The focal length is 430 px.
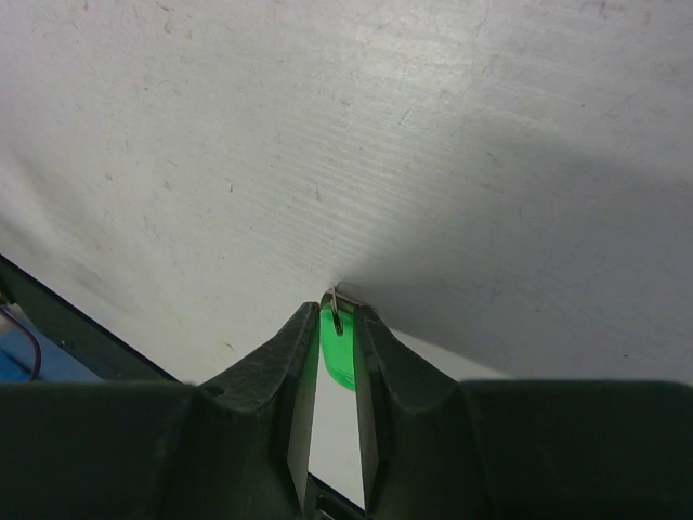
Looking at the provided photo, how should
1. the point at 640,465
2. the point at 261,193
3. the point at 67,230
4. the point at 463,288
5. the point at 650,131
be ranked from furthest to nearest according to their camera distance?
the point at 67,230 > the point at 261,193 > the point at 463,288 > the point at 650,131 > the point at 640,465

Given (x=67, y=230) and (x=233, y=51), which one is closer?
(x=233, y=51)

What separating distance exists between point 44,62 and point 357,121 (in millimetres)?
142

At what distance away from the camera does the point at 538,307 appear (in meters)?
0.112

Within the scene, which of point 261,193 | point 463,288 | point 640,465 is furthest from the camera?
point 261,193

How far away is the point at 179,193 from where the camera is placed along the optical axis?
0.172 meters

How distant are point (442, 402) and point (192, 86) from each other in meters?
0.127

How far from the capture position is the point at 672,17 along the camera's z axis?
0.066m

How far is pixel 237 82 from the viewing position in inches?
4.77

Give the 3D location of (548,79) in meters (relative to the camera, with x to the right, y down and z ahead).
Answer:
(0.039, -0.034, 0.080)

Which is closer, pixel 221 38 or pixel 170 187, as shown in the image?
pixel 221 38

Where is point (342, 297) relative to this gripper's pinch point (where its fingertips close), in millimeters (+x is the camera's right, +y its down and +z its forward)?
(2, -5, 5)

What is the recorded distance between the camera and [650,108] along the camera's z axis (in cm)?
7.5

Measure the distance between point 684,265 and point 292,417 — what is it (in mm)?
85

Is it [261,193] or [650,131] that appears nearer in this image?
[650,131]

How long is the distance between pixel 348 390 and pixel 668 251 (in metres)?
0.141

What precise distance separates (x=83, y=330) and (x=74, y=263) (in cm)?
13.0

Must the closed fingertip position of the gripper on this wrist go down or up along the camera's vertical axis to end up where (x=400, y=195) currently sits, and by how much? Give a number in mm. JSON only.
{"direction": "up", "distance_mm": 36}

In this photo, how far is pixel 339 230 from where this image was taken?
5.32 inches

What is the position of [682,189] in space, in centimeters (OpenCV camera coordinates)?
(6.4, -1.3, 7.9)

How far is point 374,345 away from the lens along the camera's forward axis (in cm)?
10.1

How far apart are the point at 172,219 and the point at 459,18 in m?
0.146

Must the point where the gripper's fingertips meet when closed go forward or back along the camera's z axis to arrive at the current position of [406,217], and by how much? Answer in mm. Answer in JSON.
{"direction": "back", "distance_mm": 31}

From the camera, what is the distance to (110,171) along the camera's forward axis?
7.51 inches

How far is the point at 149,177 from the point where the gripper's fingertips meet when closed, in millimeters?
98

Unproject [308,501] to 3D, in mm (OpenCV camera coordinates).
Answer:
(-27, 178, 311)

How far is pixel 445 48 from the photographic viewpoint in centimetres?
8.6
